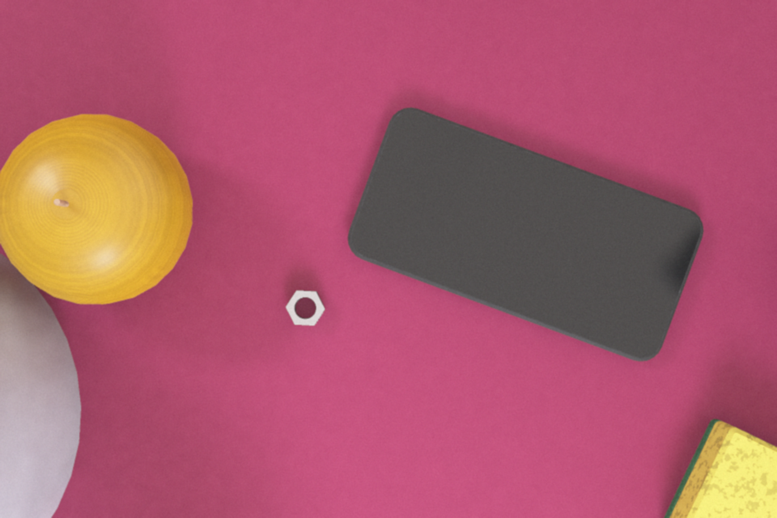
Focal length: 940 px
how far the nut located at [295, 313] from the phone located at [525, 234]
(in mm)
116 mm
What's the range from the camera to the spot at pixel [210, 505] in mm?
455 mm
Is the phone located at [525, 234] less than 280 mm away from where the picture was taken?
No
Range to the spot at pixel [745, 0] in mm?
456 mm
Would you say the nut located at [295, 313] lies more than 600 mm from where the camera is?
No
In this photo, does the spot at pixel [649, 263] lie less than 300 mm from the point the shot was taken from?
No
